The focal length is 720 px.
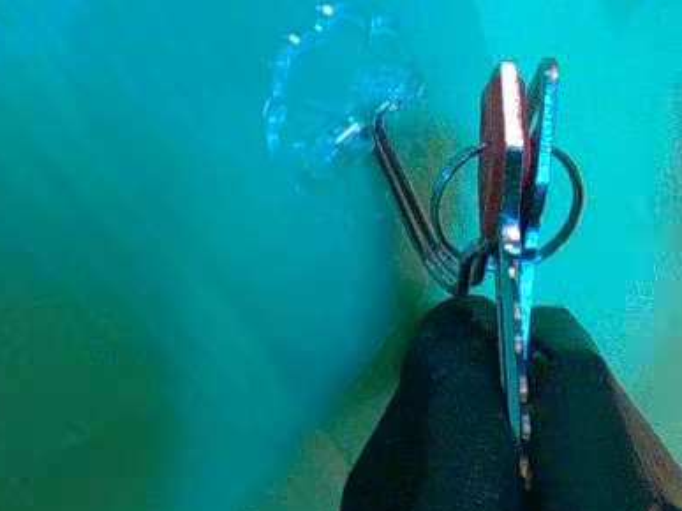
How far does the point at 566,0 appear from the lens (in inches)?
4.53

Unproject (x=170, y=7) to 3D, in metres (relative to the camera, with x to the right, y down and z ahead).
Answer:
(-0.016, -0.023, 0.071)

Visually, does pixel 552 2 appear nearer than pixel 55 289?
No

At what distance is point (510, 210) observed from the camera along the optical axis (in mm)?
77

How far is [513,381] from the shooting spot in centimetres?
7.2

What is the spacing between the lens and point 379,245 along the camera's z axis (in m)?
0.096

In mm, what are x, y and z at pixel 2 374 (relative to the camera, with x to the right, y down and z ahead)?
(-30, 11, 68)

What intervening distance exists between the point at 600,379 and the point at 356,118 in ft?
0.139

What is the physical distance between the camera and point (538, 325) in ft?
0.266

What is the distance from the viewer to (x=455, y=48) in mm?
99

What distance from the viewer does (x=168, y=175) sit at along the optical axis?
73mm

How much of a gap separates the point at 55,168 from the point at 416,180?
47 mm

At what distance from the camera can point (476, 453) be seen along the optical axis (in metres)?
0.065

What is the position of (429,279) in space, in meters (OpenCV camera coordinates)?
(0.013, 0.004, 0.104)

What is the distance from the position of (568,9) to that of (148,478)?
0.310 feet

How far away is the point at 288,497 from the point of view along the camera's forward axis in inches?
3.57

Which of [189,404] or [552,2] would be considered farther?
[552,2]
